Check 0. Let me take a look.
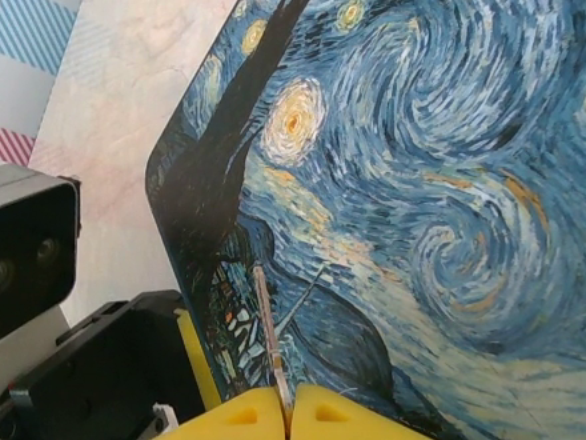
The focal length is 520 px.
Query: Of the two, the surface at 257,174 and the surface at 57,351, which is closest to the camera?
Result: surface at 257,174
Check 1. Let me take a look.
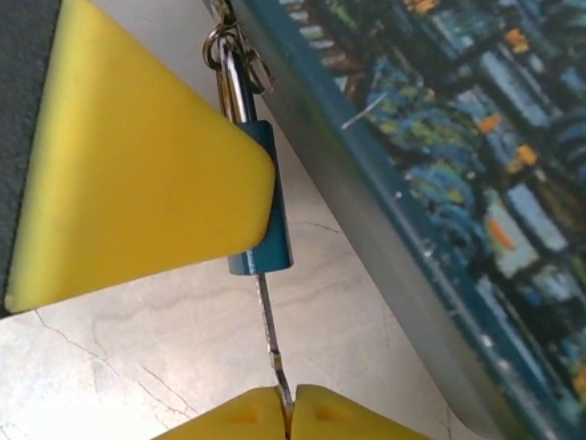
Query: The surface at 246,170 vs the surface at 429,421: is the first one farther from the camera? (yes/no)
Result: no
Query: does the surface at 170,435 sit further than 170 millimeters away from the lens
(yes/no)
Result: no
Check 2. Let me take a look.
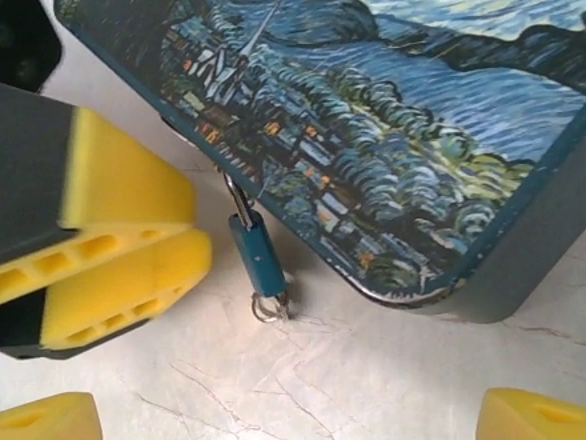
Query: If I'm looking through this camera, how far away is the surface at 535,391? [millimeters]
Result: 145
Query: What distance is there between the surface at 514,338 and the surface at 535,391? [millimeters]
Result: 15
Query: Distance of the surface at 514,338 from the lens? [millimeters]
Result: 151
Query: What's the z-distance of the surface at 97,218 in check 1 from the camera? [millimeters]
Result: 58
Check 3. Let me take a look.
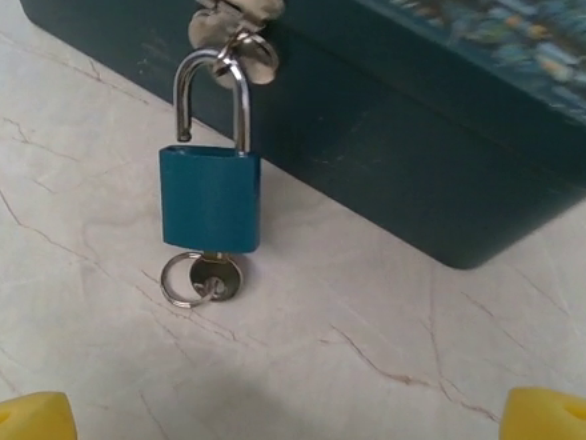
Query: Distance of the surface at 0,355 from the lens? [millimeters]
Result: 128
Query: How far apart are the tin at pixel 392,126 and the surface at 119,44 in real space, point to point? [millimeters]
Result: 83
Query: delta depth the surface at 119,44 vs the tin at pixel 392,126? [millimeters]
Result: 32
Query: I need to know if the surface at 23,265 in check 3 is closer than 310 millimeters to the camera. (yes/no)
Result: yes
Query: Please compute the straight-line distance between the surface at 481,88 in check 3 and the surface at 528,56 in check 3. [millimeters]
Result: 9
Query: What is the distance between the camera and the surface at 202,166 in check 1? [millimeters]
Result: 69
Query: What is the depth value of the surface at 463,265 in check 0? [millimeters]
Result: 88
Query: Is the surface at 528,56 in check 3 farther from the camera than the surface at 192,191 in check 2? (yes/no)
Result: no
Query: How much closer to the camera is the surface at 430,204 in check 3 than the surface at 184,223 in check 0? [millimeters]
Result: 29
